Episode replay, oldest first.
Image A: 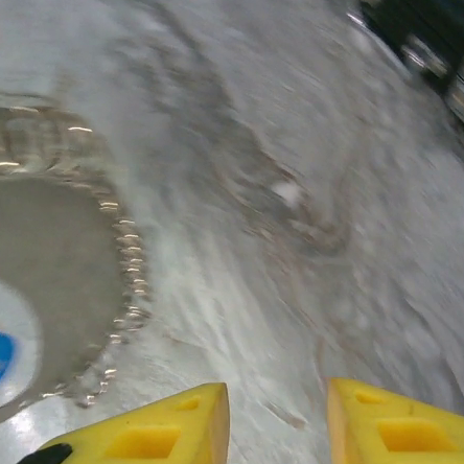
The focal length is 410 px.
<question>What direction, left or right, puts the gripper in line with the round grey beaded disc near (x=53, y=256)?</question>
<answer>left</answer>
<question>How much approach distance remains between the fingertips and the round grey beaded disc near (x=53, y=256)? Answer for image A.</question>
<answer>0.170 m</answer>
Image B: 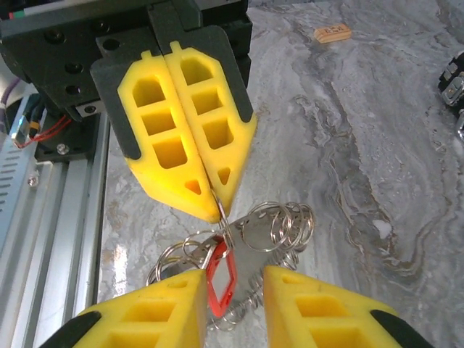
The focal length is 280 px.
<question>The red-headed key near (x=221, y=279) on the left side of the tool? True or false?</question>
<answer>true</answer>
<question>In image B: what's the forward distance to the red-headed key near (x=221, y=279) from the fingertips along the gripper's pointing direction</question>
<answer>0.118 m</answer>
